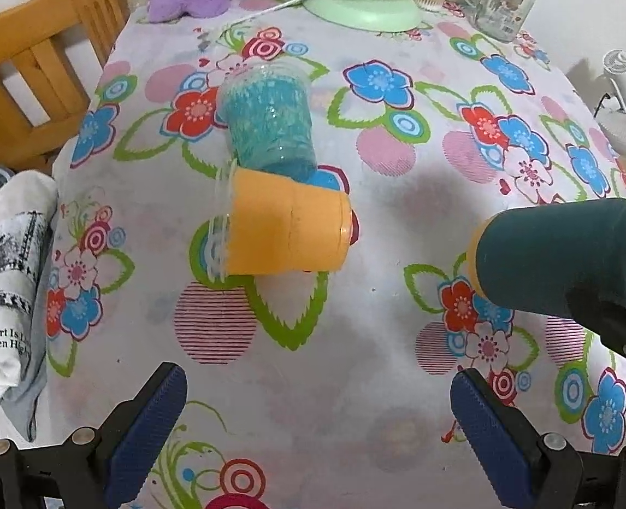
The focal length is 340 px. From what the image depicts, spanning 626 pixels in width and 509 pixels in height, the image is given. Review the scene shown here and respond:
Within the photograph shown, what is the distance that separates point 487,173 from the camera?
28.6cm

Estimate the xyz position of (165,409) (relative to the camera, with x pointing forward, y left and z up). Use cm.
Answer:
(9.1, 4.7, -4.8)

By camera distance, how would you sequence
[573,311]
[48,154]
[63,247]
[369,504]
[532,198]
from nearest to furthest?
[573,311], [369,504], [63,247], [532,198], [48,154]

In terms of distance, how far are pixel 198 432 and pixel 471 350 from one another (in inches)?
7.93

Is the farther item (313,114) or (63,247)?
(313,114)

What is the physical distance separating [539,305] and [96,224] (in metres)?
0.315

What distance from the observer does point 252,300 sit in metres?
0.226

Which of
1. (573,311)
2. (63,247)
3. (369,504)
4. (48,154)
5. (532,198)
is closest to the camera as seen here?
(573,311)

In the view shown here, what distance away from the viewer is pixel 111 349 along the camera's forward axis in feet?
0.667

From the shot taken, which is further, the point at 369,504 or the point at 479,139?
the point at 479,139

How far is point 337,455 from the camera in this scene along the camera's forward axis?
19.0 centimetres

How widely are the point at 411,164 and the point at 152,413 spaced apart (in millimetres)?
270

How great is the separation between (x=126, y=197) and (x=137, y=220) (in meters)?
0.028

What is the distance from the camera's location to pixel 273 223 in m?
0.182

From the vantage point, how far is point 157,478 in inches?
6.77

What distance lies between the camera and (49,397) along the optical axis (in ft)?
0.596

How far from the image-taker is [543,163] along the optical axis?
0.303 meters

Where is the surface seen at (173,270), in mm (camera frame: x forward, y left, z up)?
(230, 101, -11)

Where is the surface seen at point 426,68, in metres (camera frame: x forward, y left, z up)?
(0.343, -0.135, 0.225)

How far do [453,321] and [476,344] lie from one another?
2.6 cm

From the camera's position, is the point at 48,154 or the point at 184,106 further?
the point at 48,154

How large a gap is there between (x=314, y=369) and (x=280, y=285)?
0.062 meters

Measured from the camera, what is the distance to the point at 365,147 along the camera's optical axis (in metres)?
0.282
